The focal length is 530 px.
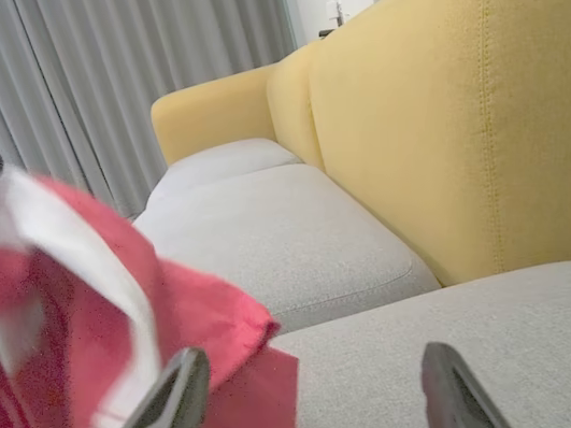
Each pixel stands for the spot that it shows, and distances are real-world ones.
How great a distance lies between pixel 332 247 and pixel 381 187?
0.298 m

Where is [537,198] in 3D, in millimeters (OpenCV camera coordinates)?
(282, -18, 597)

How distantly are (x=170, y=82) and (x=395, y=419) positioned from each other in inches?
141.72

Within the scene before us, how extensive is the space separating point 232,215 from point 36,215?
875 mm

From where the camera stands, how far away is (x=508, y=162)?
59.6 centimetres

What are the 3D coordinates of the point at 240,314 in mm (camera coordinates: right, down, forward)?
(-20, 44, 232)

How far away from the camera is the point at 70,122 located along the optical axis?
364.6 centimetres

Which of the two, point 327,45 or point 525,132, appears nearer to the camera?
point 525,132

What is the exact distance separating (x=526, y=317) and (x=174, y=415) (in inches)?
14.44

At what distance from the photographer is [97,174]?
12.195ft

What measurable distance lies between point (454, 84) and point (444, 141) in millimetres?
72

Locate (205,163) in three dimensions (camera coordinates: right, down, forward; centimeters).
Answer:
(-31.5, -19.1, 220.4)

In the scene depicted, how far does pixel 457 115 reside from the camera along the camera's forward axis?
0.627 meters

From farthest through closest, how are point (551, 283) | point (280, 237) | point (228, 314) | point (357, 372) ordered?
1. point (280, 237)
2. point (551, 283)
3. point (357, 372)
4. point (228, 314)

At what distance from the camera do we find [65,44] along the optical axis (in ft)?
11.722

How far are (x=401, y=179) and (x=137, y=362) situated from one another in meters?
0.742

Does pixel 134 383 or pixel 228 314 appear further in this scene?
pixel 228 314

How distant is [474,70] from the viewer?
595 millimetres

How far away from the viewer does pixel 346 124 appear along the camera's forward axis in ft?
3.939

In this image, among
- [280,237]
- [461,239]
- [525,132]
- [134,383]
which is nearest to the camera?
[134,383]

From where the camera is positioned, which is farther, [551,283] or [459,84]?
[459,84]

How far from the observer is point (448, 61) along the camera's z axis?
0.629 metres

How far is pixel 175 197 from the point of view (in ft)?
4.862
